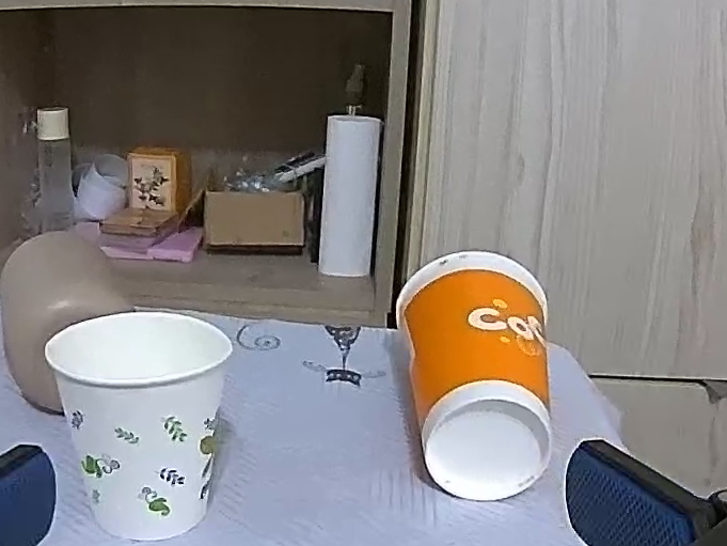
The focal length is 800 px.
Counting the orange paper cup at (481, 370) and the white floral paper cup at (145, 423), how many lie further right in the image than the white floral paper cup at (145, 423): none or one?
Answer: one
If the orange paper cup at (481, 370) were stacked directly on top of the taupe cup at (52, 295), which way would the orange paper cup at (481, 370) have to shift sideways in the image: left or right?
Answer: left
